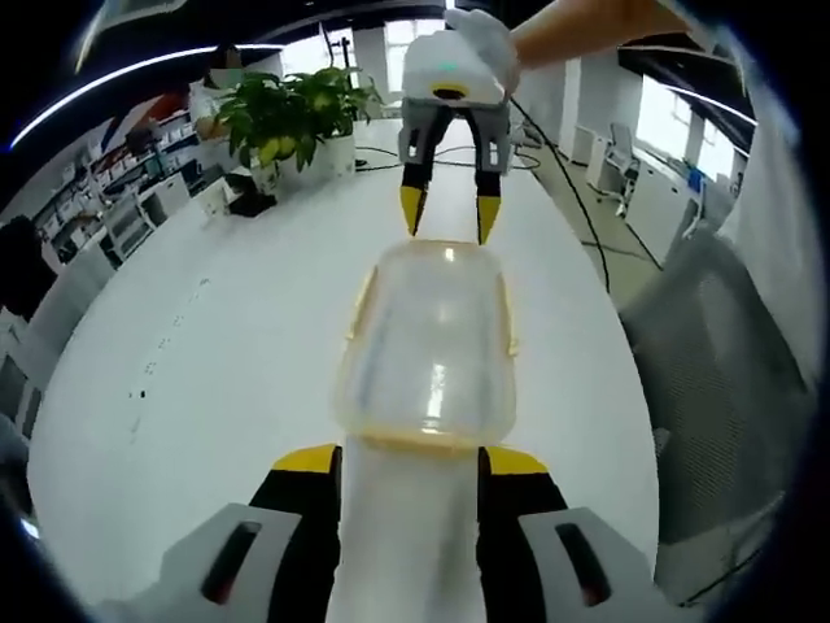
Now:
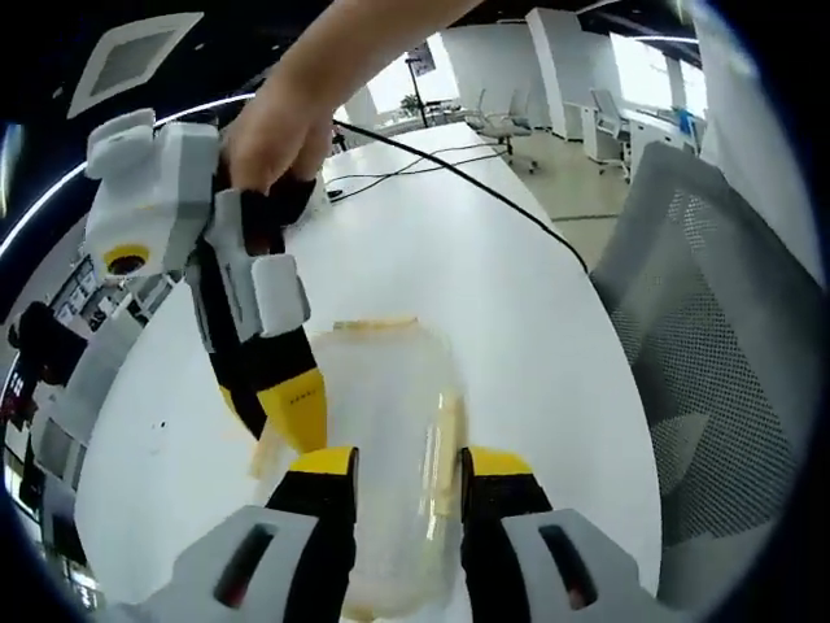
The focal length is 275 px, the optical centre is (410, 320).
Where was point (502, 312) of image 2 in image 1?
[551, 330]
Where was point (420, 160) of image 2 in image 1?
[447, 151]
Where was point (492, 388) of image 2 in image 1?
[548, 400]
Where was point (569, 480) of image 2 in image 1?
[604, 483]
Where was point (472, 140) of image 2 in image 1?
hidden
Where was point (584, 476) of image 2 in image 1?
[613, 480]
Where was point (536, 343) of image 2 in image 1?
[579, 364]
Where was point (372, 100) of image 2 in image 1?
[390, 77]
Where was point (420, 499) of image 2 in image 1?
hidden
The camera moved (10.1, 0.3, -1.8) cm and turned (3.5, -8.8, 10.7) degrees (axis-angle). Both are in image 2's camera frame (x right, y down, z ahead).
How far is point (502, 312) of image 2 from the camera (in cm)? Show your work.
In image 1: (551, 330)
Lens distortion: too large to triangulate
Estimated depth ≈ 25.9 cm
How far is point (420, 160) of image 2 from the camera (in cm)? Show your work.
In image 1: (447, 151)
Lens distortion: too large to triangulate
Estimated depth ≈ 76.9 cm
